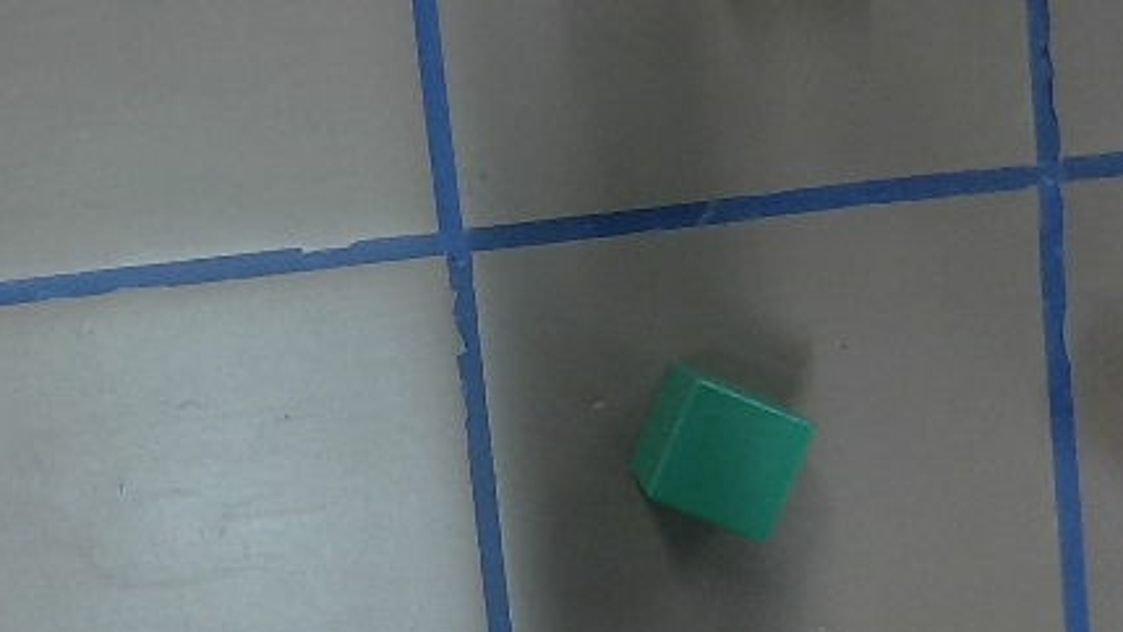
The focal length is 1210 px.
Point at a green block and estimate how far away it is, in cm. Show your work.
Pixel: (719, 455)
Endpoints: (648, 424), (793, 486)
Span in the image = √((793 − 648)² + (486 − 424)²) = 158 px
Actual span ≈ 5.9 cm
Depth = focal length × actual span ÷ span in the image = 1210 × 5.9 ÷ 158 = 45.2 cm
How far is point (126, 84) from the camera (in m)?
0.50
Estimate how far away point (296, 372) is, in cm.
51.1
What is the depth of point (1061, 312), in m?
0.50
